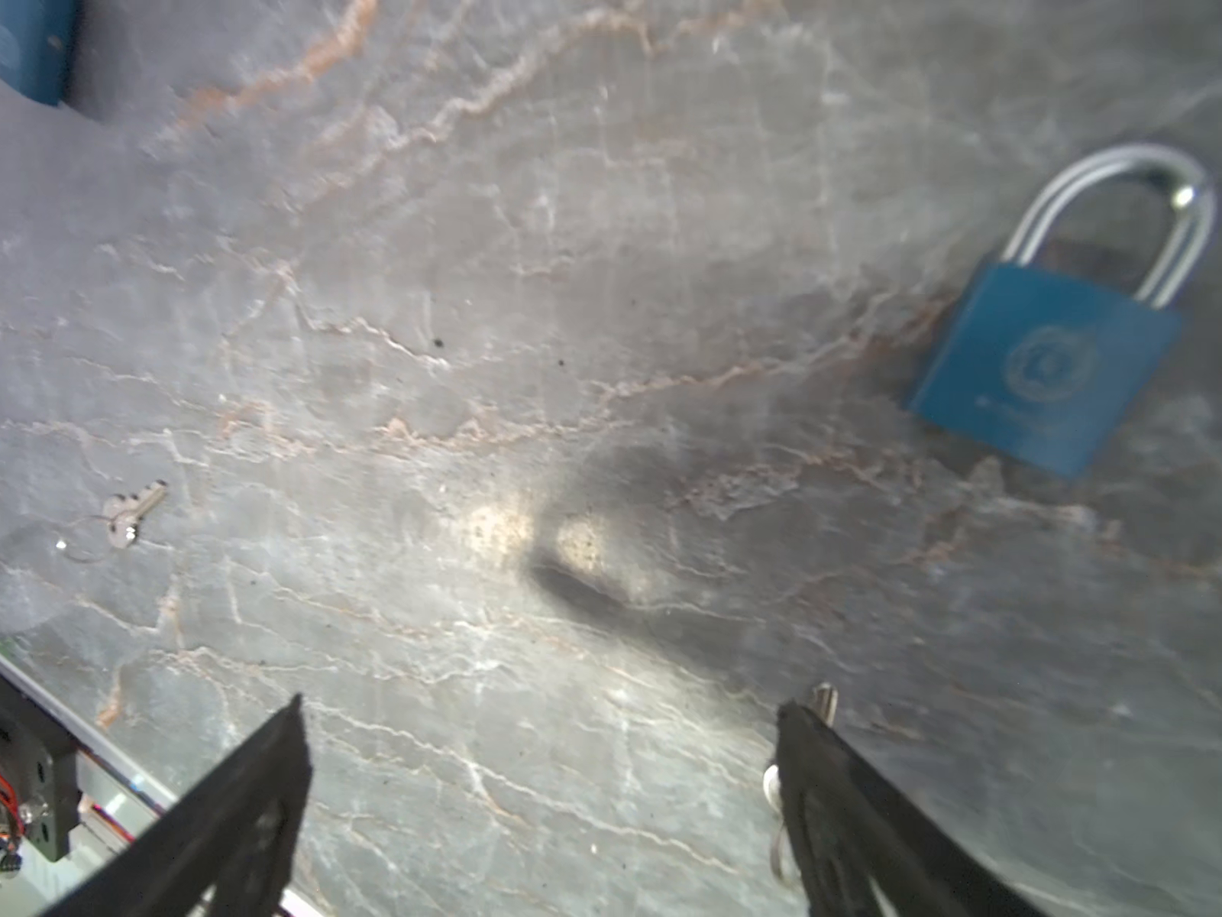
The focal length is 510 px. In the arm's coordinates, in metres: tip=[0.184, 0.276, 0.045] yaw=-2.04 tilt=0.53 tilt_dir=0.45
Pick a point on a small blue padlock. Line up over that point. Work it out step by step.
Small blue padlock: at (1050, 348)
Going straight down, the gripper lands at: (595, 645)
Offset right in the image ≈ 0.073 m
Offset up in the image ≈ 0.065 m
Image right, in the arm's axes = (cos(yaw), sin(yaw)) = (cos(-2.04), sin(-2.04)) = (-0.452, -0.892)
Image up, in the arm's axes = (-sin(yaw), cos(yaw)) = (0.892, -0.452)
Move = offset right × image right + offset up × image up = 0.073 × (-0.452, -0.892) + 0.065 × (0.892, -0.452) = (0.025, -0.094) m
Target = tip + move = (0.184, 0.276) + (0.025, -0.094) = (0.209, 0.182) m
Distance to move = √(0.025² + (-0.094)²) = 0.097 m
Lined up to begin with (within 0.02 m)? 0.097 ≥ 0.02, so no
